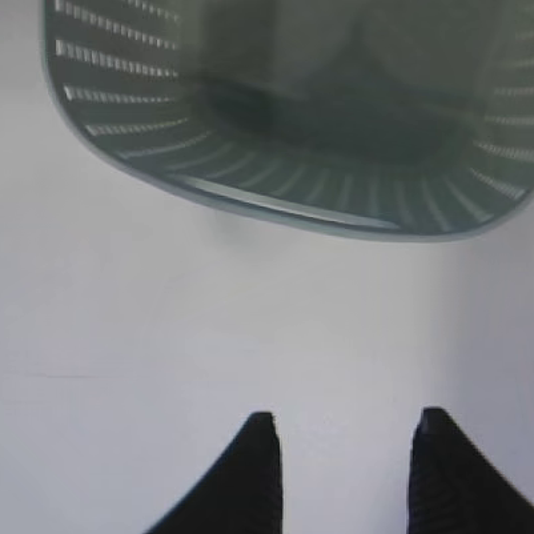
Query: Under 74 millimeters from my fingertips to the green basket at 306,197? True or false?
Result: False
